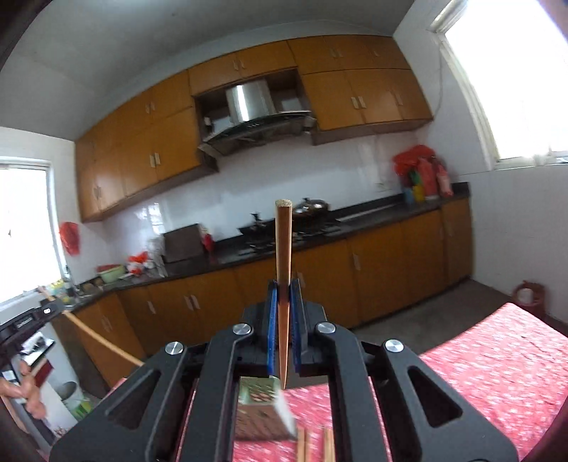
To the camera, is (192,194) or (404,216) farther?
(192,194)

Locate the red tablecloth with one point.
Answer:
[479,359]

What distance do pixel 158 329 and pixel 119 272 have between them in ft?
2.688

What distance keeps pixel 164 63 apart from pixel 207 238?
1.939 metres

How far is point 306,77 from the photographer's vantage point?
142.7 centimetres

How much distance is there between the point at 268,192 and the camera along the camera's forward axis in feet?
6.241

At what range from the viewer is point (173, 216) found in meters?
1.949

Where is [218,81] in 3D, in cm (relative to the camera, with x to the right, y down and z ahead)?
(-53.5, -122.5, 143.5)

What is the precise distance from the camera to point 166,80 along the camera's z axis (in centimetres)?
142.7

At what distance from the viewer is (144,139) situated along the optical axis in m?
1.493

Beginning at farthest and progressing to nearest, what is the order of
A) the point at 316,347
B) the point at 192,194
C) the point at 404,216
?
the point at 192,194, the point at 404,216, the point at 316,347

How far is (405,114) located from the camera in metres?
1.443

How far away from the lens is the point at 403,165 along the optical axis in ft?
5.571

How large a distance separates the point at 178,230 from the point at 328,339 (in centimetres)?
208.5

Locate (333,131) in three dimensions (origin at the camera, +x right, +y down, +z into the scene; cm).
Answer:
(37.8, -75.2, 150.8)

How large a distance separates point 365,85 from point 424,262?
148.1cm

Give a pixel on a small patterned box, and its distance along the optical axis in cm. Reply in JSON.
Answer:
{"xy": [265, 412], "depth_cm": 24.1}

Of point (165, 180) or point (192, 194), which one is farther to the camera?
point (192, 194)

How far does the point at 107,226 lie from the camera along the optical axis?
198.5 cm
